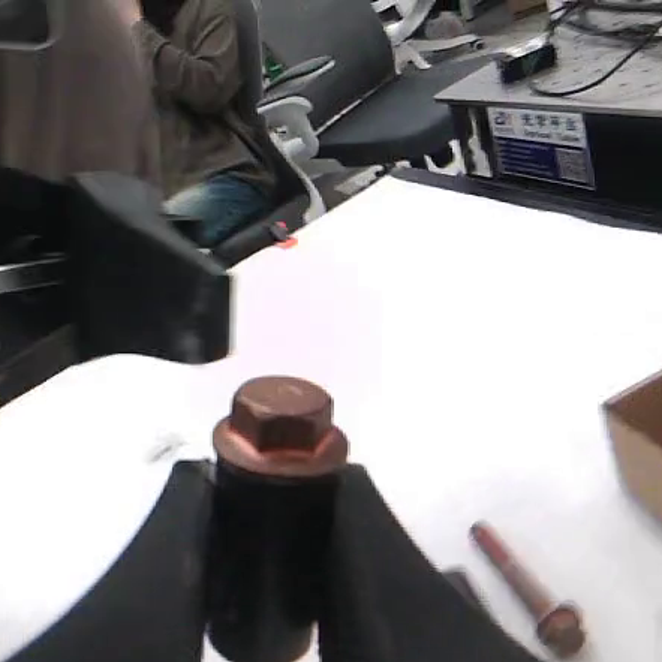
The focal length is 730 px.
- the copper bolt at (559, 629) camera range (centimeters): 28.7
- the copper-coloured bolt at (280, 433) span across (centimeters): 1.8
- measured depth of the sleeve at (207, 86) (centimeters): 153.0
